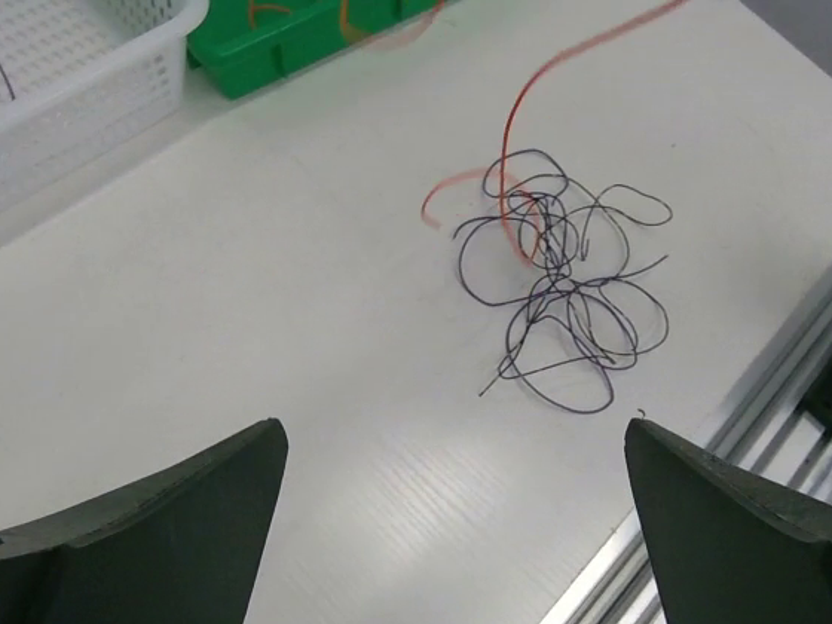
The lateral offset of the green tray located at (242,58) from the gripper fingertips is sixteen centimetres to the left.
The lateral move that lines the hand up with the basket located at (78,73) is twenty-three centimetres to the left.
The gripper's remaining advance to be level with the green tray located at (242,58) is thirty-eight centimetres.
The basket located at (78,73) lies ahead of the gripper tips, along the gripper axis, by twenty-seven centimetres.
